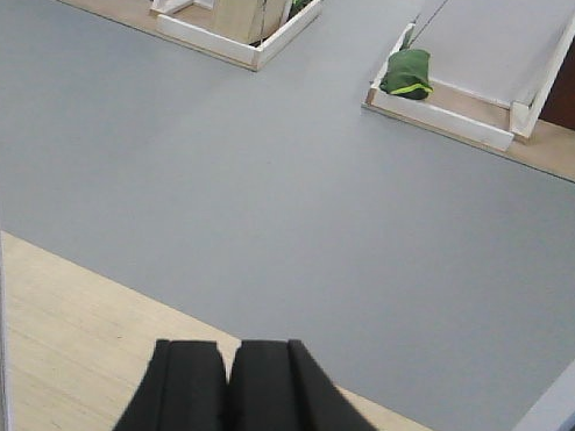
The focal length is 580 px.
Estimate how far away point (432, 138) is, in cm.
242.6
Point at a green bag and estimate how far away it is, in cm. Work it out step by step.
Location: (406, 73)
Edges: (384, 74), (427, 74)
Span in the image = 427 - 384 = 43 px
True span ≈ 18.3 cm
Distance = focal length · true span / span in the image = 580 · 18.3 / 43 = 246.8 cm
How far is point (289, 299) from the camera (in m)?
1.519
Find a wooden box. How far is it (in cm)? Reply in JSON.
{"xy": [251, 4], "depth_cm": 256.0}
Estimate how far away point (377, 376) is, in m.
1.371
